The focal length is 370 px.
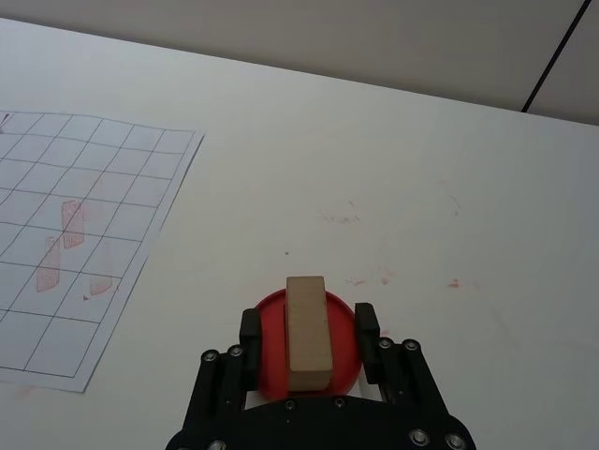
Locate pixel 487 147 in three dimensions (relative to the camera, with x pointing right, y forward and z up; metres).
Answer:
(0.160, 0.314, 0.066)

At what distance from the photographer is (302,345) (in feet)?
0.48

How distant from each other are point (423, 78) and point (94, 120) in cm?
30.3

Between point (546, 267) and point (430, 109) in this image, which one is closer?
point (546, 267)

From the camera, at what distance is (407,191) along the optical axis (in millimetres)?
280

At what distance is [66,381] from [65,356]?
1.3 cm

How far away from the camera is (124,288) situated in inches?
8.61

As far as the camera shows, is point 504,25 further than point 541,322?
Yes

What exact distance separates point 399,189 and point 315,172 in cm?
6.5

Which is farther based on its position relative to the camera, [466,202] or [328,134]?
[328,134]

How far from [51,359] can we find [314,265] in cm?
15.3

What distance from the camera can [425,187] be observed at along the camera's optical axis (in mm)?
283

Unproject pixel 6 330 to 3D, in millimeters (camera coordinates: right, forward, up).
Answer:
(-161, 199, -58)

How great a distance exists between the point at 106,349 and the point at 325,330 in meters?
0.13

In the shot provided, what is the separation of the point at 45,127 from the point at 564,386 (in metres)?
0.40

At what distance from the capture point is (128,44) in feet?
1.22

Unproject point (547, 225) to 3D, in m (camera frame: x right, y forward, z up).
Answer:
(0.182, 0.270, 0.000)

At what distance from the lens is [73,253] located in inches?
9.05

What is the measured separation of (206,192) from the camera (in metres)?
0.27

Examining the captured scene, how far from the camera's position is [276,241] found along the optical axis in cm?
24.6

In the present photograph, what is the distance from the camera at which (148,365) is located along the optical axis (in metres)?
0.19

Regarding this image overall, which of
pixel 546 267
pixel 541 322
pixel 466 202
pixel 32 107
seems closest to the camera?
pixel 541 322

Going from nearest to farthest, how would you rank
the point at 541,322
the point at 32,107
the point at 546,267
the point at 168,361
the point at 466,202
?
the point at 168,361 → the point at 541,322 → the point at 546,267 → the point at 466,202 → the point at 32,107
